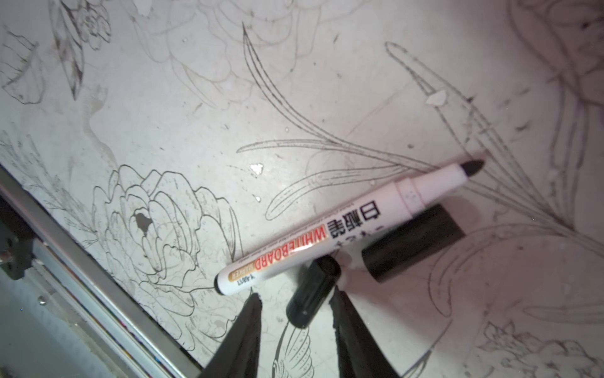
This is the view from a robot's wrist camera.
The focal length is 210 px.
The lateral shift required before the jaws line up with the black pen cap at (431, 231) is 49 millimetres right.
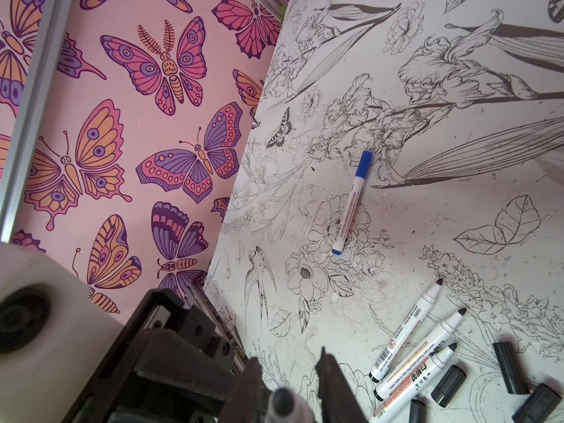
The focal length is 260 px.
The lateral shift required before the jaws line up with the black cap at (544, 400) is 185 millimetres right.
